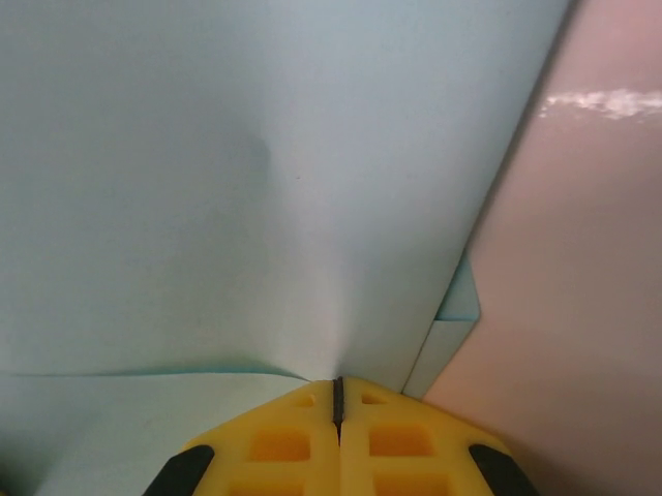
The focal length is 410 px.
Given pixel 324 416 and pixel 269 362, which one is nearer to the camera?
pixel 324 416

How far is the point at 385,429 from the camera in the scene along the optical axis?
7.1 centimetres

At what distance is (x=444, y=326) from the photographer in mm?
74

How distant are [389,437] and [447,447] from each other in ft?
0.040

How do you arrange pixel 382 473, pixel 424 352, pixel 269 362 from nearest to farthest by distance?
pixel 382 473 → pixel 424 352 → pixel 269 362

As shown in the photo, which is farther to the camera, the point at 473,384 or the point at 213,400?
the point at 213,400

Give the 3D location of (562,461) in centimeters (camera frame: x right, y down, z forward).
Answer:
(3.6, 3.2, 6.3)

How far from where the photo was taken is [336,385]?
84mm

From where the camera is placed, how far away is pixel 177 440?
0.129 meters

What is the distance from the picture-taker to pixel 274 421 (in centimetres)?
7.2

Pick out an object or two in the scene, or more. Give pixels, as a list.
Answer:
- paper [260,186]

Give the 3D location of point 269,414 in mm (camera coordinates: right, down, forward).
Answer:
(-11, 29, 73)

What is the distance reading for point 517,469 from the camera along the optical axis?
5.7cm

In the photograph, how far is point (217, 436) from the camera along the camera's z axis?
67mm

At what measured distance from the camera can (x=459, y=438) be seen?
64 millimetres
